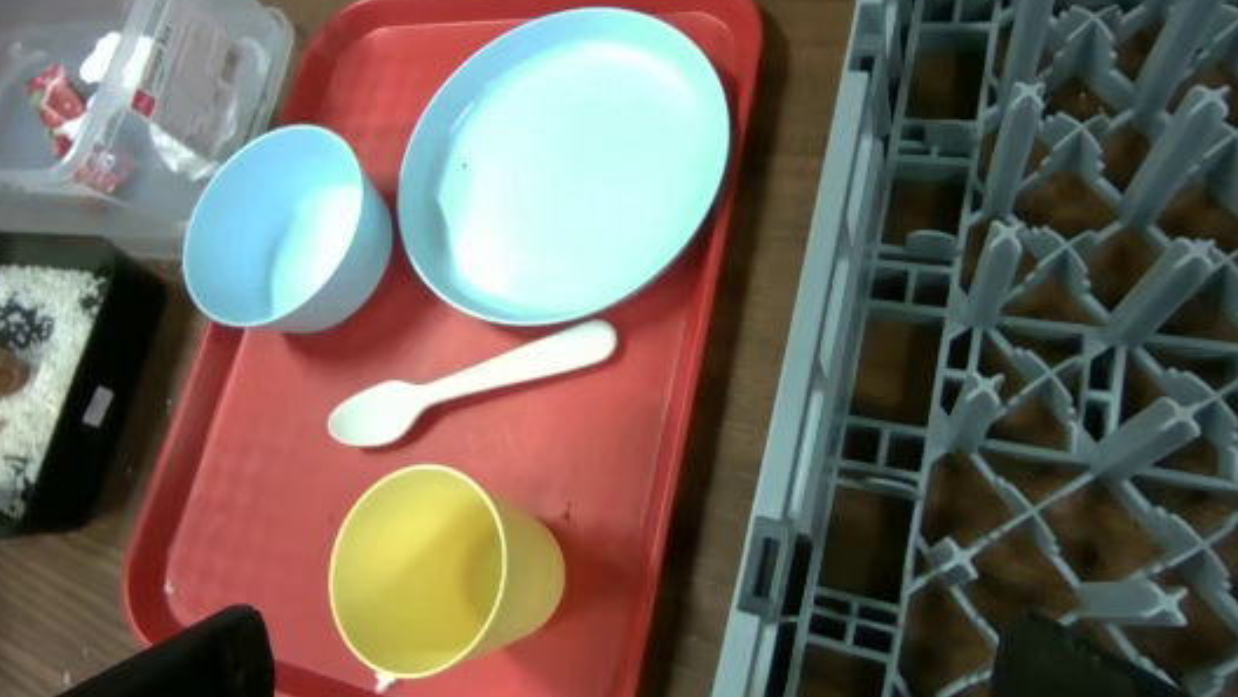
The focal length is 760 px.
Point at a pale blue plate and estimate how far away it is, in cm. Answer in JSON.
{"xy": [563, 165], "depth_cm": 41.2}
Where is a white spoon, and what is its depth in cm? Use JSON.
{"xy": [371, 418], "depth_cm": 39.2}
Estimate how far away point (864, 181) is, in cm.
28.5
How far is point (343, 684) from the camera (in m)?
0.366
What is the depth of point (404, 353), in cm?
41.2
